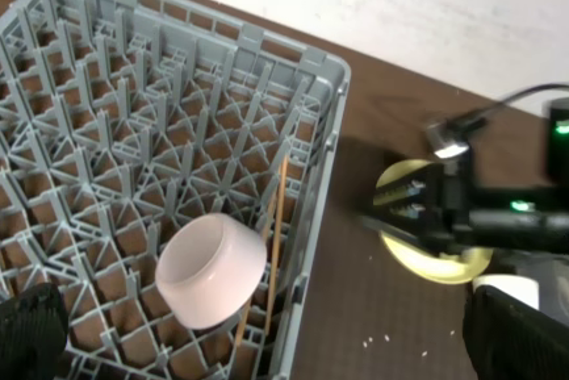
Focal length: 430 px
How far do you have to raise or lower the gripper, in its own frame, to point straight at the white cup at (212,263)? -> Down: 7.4 in
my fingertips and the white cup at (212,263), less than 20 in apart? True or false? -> True
